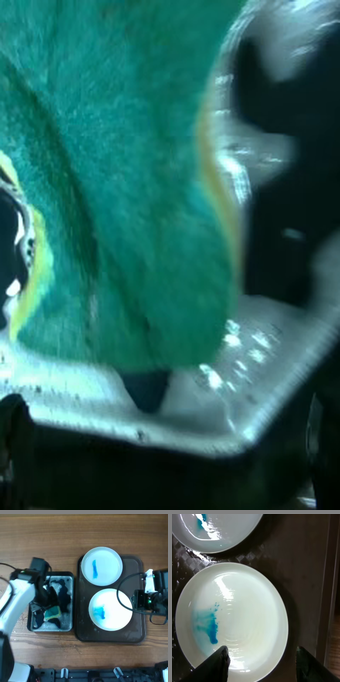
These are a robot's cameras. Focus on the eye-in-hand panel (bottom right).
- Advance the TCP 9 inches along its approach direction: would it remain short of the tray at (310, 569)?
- no
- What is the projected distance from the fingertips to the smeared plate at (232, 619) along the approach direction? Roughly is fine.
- approx. 5 inches
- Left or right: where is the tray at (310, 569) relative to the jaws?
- right
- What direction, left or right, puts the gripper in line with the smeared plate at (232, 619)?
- left
